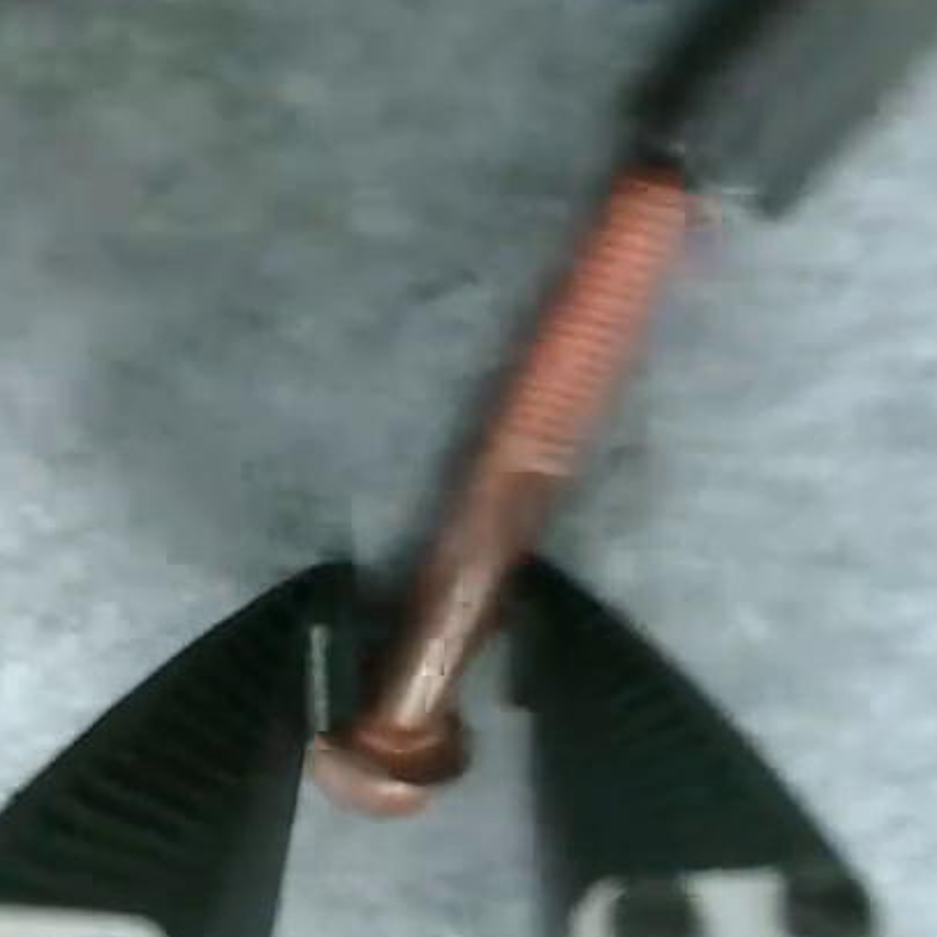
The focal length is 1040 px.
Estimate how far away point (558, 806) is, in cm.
8.9
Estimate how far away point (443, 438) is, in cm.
11.2
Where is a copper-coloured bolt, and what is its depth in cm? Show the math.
Position in the image: (408, 741)
Edge pixels: (363, 809), (688, 195)
Size in the image = sqrt((688 - 363)^2 + (809 - 195)^2) = 695 px
Physical size ≈ 7.2 cm
Distance = focal length * physical size / size in the image = 1040 * 7.2 / 695 = 10.8 cm
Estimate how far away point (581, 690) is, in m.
0.101
